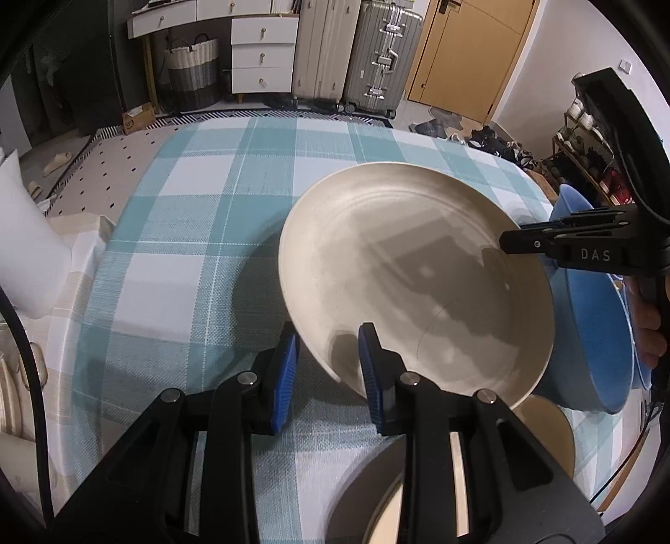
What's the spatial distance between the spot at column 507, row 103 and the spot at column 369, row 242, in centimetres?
Roughly 308.9 cm.
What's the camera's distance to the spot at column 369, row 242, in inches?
Roughly 7.6 in.
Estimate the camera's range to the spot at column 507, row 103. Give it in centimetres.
Roughly 189.1 cm.
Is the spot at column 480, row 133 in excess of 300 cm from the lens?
No.
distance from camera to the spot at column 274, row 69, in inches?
Roughly 49.1 in.
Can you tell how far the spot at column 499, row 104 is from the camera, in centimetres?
Roughly 194.4 cm.
